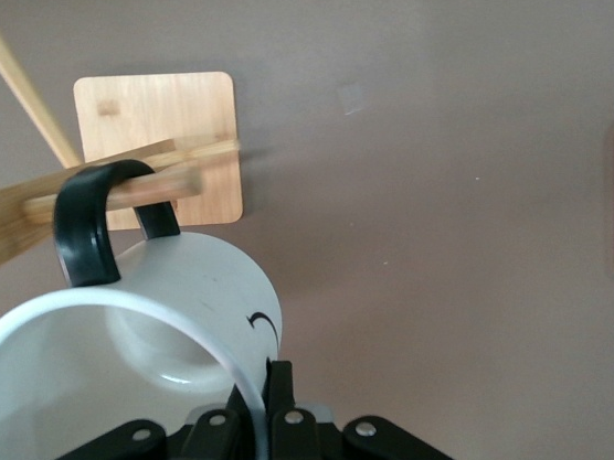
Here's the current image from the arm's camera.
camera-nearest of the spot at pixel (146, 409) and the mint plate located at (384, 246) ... Not in view
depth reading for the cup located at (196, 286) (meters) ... 0.143
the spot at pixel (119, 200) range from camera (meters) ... 0.149
